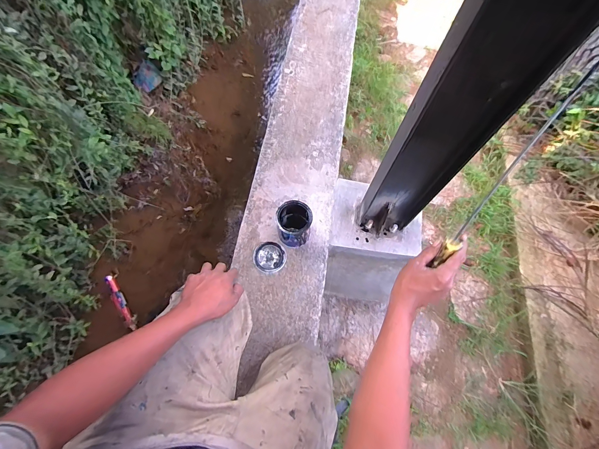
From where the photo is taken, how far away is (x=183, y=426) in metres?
0.482

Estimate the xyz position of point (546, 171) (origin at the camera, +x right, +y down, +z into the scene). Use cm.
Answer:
(151.3, -32.4, 181.1)

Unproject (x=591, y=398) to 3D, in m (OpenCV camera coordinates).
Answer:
(1.361, 0.813, 1.378)

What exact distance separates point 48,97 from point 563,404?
2617 mm

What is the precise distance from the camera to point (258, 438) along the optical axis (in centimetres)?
52.1

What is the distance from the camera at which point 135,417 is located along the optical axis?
47.1cm

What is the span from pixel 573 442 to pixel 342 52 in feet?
6.807

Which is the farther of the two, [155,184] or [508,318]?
[155,184]

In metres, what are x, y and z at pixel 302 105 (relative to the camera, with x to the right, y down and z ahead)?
(0.013, -0.486, 1.209)

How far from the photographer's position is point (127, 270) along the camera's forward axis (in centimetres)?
162.7

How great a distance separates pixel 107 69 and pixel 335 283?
1515 mm

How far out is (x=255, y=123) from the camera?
2.082m

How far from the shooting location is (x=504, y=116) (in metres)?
0.535

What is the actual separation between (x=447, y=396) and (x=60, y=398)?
5.041 ft

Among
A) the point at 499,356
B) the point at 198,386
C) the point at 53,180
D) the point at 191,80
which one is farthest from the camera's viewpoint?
the point at 191,80

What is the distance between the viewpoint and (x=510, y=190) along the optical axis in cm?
179.9

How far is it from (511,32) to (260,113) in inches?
72.53

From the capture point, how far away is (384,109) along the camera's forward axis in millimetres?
1946

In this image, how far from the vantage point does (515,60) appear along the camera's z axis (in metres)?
0.473

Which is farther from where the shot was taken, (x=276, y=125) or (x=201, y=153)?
(x=201, y=153)

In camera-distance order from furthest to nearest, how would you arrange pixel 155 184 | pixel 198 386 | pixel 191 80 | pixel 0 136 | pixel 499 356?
pixel 191 80 → pixel 155 184 → pixel 499 356 → pixel 0 136 → pixel 198 386

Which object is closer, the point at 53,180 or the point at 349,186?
the point at 349,186

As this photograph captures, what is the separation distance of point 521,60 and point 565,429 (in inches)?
68.81
